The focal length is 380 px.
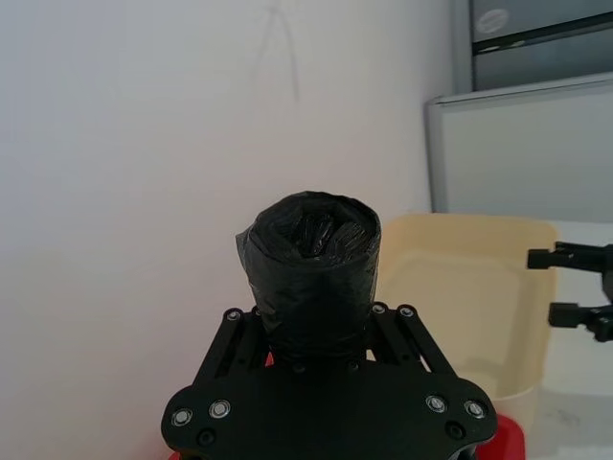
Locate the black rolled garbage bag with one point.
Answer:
(308, 251)

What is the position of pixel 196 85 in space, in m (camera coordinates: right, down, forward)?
(-0.099, -0.132, 0.341)

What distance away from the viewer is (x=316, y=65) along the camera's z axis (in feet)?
1.591

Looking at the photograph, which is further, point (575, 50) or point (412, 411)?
point (575, 50)

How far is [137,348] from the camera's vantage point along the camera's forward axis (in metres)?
0.308

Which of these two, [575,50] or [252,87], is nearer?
[252,87]

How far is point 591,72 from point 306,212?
3.314 feet

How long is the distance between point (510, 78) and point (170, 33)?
0.882 meters

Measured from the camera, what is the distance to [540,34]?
0.855 metres

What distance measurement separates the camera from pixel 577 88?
664 mm

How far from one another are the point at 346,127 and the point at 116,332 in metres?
0.406

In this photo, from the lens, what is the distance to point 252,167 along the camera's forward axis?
40.5cm

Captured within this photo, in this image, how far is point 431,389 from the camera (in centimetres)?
11.2

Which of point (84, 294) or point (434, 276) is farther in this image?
point (434, 276)

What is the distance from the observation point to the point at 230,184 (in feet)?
1.254

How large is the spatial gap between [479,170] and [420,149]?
13.4cm

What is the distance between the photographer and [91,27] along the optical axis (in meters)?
0.265

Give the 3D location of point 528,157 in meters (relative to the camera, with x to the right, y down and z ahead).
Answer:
(0.441, -0.146, 0.742)
